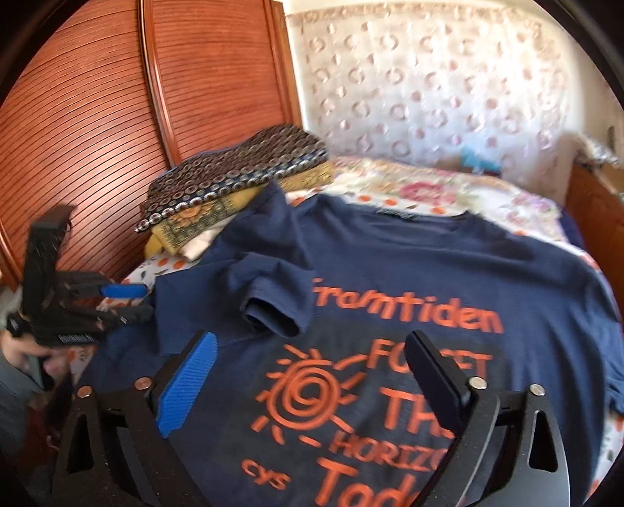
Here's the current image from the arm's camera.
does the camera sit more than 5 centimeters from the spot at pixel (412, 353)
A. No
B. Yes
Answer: B
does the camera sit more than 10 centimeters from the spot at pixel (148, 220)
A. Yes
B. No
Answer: A
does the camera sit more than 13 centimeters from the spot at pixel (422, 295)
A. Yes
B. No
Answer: A
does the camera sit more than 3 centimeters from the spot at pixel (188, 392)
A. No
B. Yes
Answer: B
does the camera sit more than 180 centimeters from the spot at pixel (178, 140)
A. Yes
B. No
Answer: B
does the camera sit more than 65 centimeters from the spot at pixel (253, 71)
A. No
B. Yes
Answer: B
